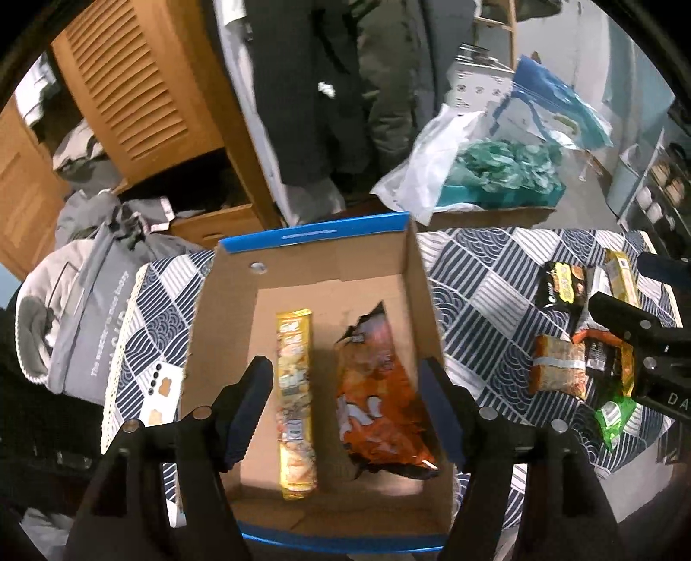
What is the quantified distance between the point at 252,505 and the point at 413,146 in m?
0.615

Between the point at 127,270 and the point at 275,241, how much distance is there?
39.6cm

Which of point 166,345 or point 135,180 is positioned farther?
point 135,180

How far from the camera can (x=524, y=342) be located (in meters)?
0.276

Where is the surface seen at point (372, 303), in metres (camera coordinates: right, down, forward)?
(0.036, 0.016, 0.336)

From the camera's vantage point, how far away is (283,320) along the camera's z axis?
31.2cm

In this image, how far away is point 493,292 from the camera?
31.1cm

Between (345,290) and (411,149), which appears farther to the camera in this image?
(411,149)

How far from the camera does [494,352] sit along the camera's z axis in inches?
10.69

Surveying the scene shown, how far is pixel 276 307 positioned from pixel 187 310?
17.1 centimetres

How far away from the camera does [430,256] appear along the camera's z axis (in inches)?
13.75

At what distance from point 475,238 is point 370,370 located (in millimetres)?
254

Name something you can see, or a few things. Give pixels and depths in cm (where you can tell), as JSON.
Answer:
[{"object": "orange chip bag", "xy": [380, 397], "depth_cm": 21.3}, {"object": "wooden louvred cabinet", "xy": [143, 95]}, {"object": "long yellow snack bar", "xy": [295, 397], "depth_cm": 25.8}, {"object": "cardboard box", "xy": [328, 268], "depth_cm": 33.5}, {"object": "grey tote bag", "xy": [74, 311]}, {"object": "white card", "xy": [162, 397], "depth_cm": 30.8}]

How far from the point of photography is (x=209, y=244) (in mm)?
831

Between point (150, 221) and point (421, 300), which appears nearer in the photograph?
point (421, 300)

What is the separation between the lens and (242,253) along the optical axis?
307 millimetres

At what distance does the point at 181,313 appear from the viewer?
385mm

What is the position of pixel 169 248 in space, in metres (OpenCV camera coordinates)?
(-0.569, -0.136, 0.725)
